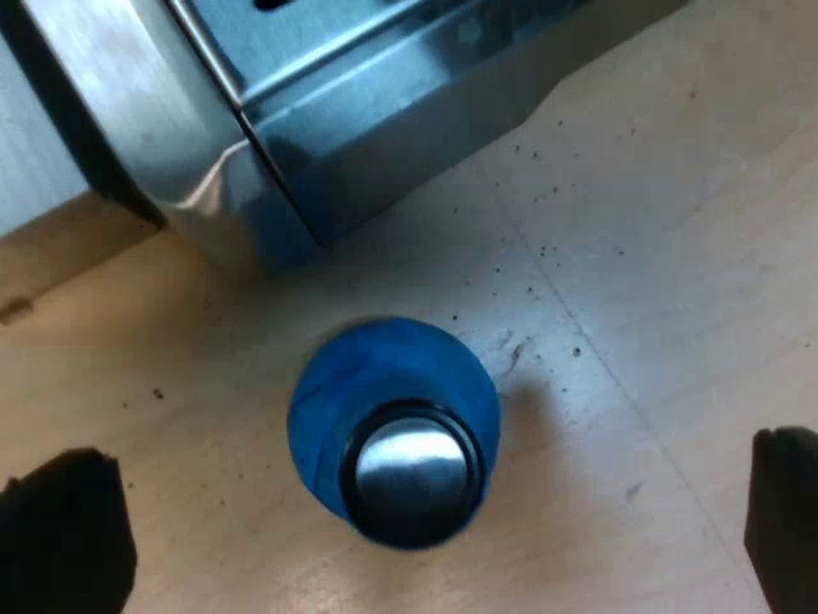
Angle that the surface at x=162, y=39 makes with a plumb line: 81 degrees
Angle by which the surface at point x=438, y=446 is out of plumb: 78 degrees
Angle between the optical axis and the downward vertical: 6 degrees
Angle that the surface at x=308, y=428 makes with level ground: 63 degrees
